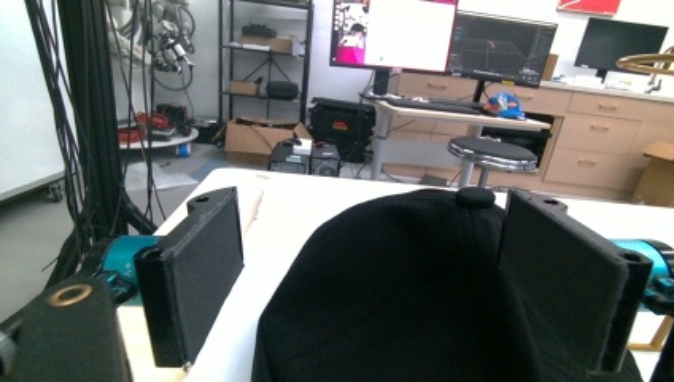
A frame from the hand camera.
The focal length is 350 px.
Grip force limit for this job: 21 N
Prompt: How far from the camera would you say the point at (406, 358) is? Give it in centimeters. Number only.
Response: 13.5

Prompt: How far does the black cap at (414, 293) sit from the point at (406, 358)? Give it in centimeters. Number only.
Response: 2.6

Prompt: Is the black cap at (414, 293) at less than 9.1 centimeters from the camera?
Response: No

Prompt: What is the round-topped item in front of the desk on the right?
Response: A black stool

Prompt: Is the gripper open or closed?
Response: The gripper is open.

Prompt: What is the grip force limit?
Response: The grip force limit is 21 N.

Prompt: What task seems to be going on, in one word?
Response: Grasping

